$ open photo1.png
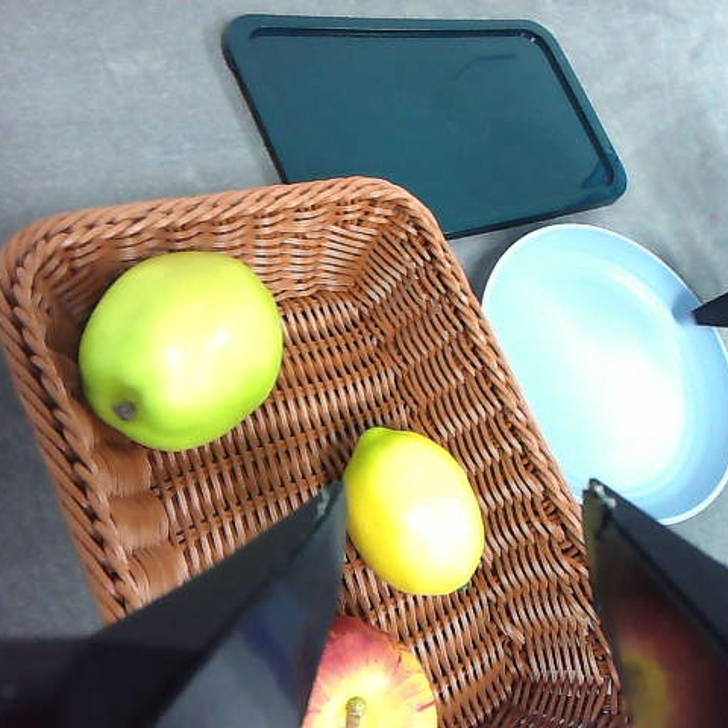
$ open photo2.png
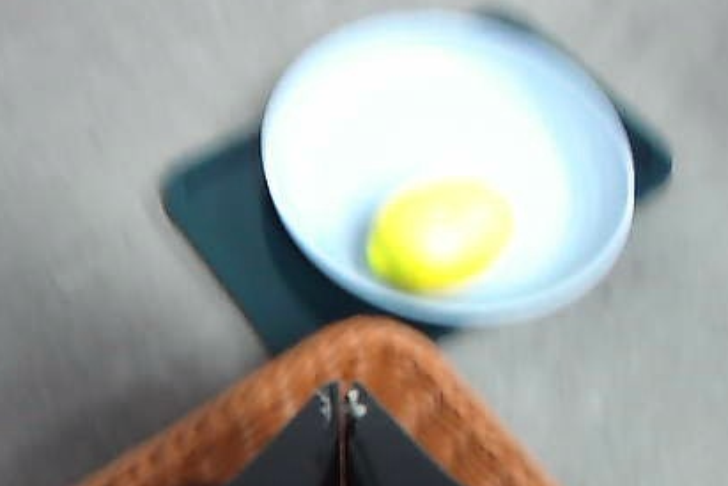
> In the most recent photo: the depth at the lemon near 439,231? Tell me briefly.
It's roughly 38.0 centimetres from the lens.
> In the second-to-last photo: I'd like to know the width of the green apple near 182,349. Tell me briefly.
Looks like 7.9 centimetres.
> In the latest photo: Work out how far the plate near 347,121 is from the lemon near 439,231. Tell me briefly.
Straight line: 12.8 centimetres.
